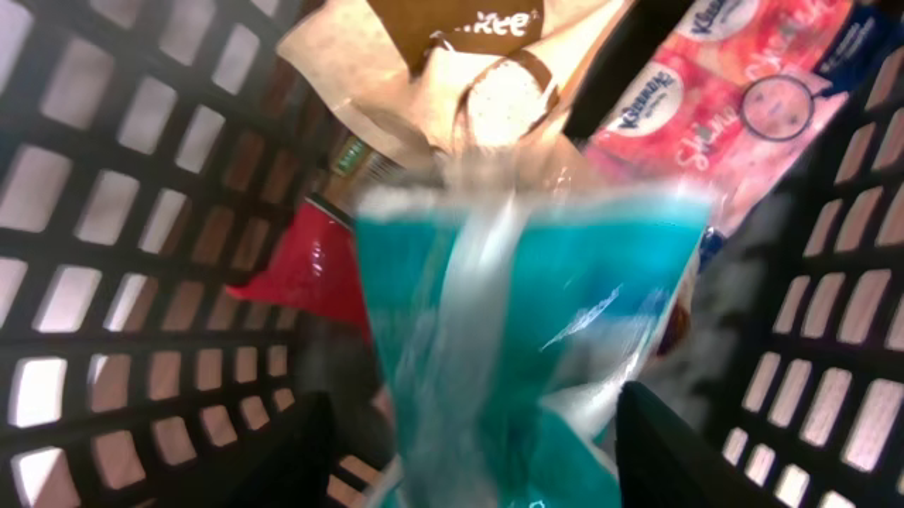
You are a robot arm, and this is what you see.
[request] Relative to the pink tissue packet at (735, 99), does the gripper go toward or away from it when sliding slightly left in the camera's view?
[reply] away from
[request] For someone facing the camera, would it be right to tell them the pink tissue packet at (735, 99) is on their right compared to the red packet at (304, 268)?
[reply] no
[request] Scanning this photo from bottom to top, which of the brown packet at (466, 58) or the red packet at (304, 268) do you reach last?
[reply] the brown packet
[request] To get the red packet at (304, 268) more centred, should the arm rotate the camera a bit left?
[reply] yes
